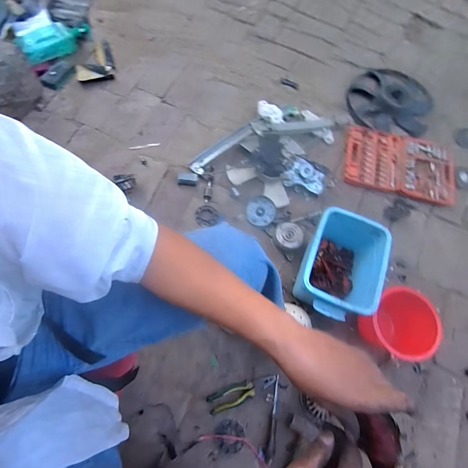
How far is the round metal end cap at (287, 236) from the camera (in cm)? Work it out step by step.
Edge pixels: (274, 236), (304, 236)
Actual size parallel to the image plane ≈ 9.2 cm
Apparent size = 304 − 274 = 30 px
Focal length ≈ 270 px
Depth = focal length × actual size / apparent size = 270 × 9.2 / 30 = 82.8 cm
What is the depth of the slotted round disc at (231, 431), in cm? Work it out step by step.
Edge pixels: (230, 419), (230, 454)
Actual size parallel to the image plane ≈ 9.1 cm
Apparent size = 454 − 419 = 35 px
Depth = focal length × actual size / apparent size = 270 × 9.1 / 35 = 70.2 cm
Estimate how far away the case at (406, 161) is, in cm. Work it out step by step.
Edge pixels: (344, 155), (455, 178)
Actual size parallel to the image plane ≈ 40.3 cm
Apparent size = √((455 − 344)² + (178 − 155)²) = 113 px
Depth = focal length × actual size / apparent size = 270 × 40.3 / 113 = 96.3 cm
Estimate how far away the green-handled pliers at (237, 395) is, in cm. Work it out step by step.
Edge pixels: (209, 405), (278, 376)
Actual size parallel to the image plane ≈ 20.2 cm
Apparent size = √((278 − 209)² + (405 − 376)²) = 75 px
Depth = focal length × actual size / apparent size = 270 × 20.2 / 75 = 72.7 cm
